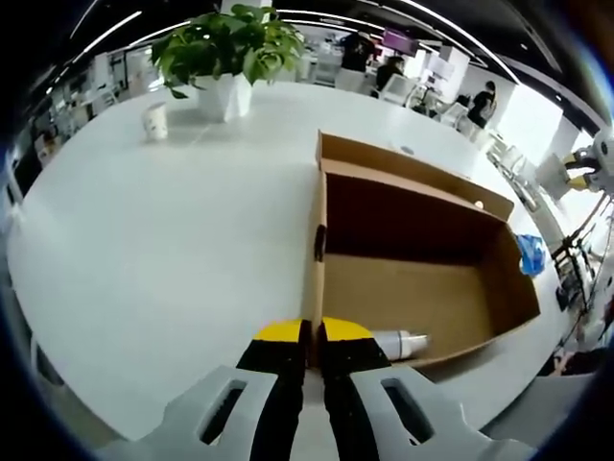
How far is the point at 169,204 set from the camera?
0.237 meters

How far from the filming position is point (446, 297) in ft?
0.697

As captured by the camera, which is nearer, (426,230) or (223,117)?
(426,230)

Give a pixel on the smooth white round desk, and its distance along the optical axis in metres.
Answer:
[154,260], 0.184 metres

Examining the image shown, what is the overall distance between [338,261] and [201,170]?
260 mm

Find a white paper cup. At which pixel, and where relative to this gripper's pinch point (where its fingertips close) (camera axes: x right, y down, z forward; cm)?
(155, 121), offset (-35.2, -29.3, 17.9)

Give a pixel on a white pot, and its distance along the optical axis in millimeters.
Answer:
(224,99), 365 millimeters

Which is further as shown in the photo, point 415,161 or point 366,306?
point 415,161

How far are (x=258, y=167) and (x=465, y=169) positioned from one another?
0.623 meters

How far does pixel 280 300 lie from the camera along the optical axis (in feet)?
0.621

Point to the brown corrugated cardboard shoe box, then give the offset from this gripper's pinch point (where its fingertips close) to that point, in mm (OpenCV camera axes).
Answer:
[412,260], offset (126, -11, 109)

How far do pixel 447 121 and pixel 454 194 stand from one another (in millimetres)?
3151

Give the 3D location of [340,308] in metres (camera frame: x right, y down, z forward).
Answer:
(0.026, 0.078, 0.188)

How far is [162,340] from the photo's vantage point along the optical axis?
13.5 cm

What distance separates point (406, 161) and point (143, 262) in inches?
16.64

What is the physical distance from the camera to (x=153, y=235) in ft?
0.663

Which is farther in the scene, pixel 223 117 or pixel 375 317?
pixel 223 117

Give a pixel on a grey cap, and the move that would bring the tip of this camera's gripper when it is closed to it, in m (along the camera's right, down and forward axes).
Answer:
(401,343), offset (0.081, 0.051, 0.024)

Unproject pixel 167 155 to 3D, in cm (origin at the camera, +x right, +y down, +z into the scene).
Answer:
(-29.3, -14.9, 30.9)

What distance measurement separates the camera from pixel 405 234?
0.717 ft

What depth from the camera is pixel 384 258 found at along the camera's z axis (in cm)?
22.9

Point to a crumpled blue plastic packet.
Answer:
(531,254)

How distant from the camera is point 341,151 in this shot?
0.308m
